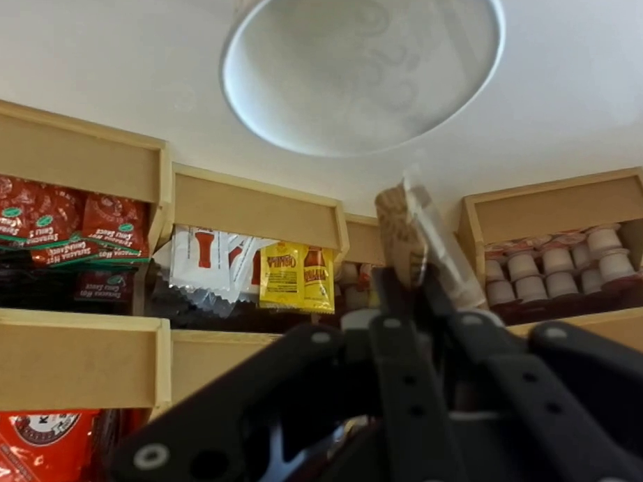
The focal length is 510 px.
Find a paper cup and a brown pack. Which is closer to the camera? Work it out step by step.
Paper cup: pixel (362, 63), depth ≈ 21.4 cm
Brown pack: pixel (400, 238), depth ≈ 16.1 cm
Depths: 16.1 < 21.4
Closer: brown pack
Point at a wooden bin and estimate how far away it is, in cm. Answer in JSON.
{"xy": [17, 143], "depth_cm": 31.6}
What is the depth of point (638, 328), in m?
0.423
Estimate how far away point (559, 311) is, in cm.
55.3
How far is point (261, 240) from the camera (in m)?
0.424
